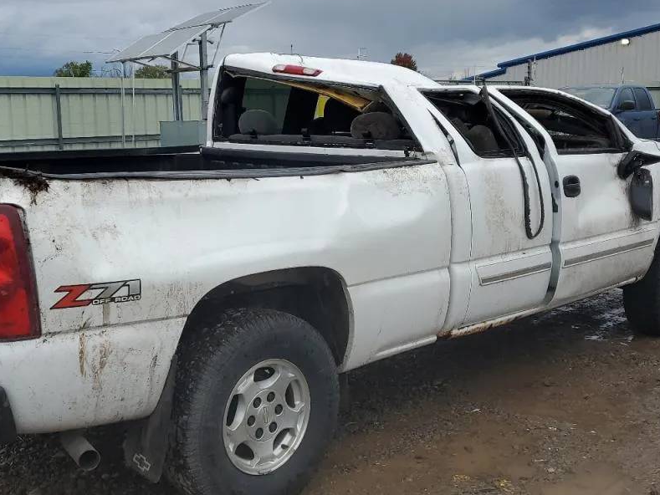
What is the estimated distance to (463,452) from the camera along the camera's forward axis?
13.5 ft

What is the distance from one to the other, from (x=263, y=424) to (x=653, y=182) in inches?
134

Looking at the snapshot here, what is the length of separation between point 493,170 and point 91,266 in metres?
2.32

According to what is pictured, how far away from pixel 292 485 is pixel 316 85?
7.22 ft

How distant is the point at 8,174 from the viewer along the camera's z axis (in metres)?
2.60

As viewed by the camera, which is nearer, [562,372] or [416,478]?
[416,478]

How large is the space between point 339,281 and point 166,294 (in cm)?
92

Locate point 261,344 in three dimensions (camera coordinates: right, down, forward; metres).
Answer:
(-0.27, 0.38, 3.23)

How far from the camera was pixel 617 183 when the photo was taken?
532 centimetres

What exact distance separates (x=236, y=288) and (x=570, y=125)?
330cm

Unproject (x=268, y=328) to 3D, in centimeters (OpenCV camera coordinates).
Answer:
(-24, 32, 327)

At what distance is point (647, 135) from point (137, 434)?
1785 cm

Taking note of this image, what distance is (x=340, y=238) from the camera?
137 inches

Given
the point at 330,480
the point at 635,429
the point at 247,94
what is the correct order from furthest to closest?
the point at 247,94, the point at 635,429, the point at 330,480

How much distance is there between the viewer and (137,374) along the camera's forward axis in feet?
9.47

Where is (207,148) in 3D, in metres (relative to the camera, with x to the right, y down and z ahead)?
(-0.76, -0.61, 5.10)

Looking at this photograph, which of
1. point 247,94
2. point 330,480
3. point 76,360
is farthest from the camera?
point 247,94

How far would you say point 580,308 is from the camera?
7.04 m

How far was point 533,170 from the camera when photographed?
4.56 meters

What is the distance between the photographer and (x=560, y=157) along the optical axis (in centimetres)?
484

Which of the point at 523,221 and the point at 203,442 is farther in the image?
the point at 523,221

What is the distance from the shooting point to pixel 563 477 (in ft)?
12.7

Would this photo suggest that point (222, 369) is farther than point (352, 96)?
No
